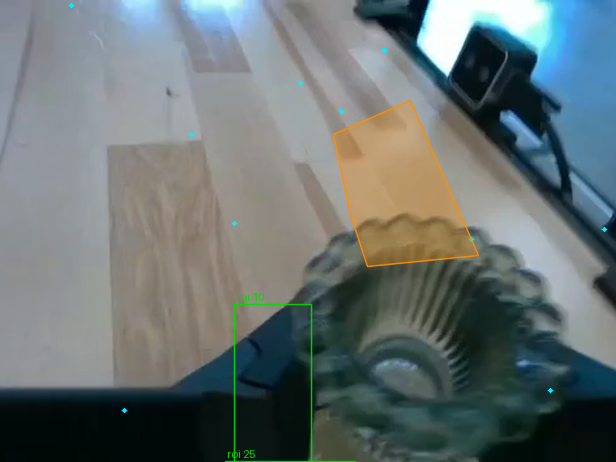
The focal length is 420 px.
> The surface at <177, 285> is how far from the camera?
171 mm
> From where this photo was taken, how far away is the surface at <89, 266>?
172 mm
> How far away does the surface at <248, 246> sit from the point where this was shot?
189 mm
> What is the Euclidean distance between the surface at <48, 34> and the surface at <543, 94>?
327 mm
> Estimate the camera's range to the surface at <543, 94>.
257 mm
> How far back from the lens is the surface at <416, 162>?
251 mm
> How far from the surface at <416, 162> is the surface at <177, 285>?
156 mm
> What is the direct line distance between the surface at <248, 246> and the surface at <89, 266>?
63 mm
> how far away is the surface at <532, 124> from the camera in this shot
267 mm
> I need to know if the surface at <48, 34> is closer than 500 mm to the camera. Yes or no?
Yes
